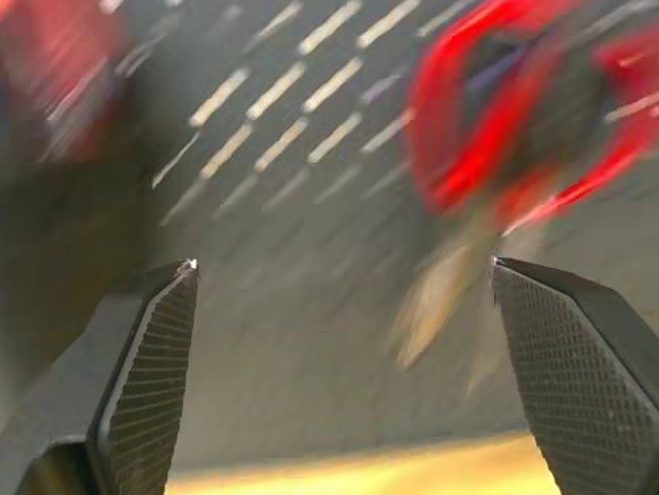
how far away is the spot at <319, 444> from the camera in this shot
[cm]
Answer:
About 33.6 cm.
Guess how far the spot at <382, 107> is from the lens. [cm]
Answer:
About 20.6 cm.
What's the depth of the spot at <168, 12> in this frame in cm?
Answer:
About 17.9 cm.
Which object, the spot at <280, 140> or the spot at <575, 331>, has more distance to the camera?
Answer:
The spot at <280, 140>.
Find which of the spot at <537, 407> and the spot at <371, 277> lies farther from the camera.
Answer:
The spot at <371, 277>.
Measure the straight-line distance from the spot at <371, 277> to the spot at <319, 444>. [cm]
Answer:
About 13.7 cm.
